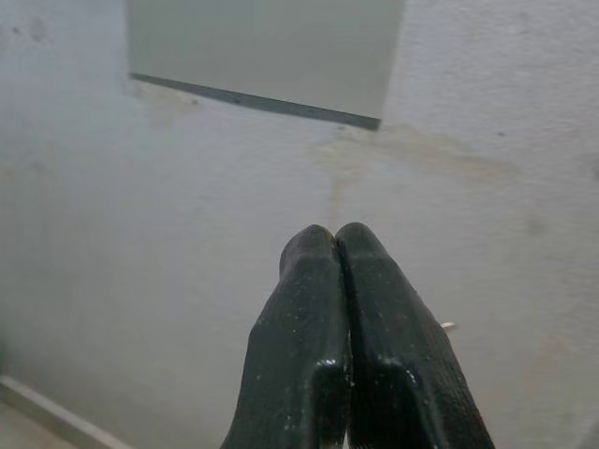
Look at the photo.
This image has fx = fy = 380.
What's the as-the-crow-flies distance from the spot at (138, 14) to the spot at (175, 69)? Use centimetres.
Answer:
Around 6.7 cm
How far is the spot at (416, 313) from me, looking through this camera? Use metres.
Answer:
Around 0.065 m
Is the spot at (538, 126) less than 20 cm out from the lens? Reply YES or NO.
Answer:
NO
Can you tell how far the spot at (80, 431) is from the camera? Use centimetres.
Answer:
Around 83.1 cm
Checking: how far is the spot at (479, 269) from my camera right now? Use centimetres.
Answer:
Around 34.5 cm
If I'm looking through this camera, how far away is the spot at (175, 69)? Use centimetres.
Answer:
Around 39.7 cm
